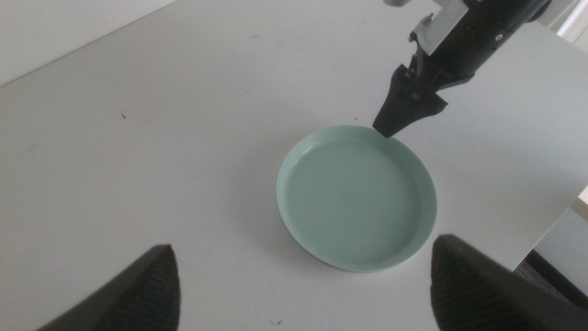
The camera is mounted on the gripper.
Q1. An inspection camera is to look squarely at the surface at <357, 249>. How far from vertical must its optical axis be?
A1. Approximately 5°.

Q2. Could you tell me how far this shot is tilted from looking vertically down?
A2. Approximately 32°.

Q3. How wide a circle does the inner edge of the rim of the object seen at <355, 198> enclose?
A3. Approximately 183 millimetres.

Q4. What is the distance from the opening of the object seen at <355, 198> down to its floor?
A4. Approximately 22 millimetres.

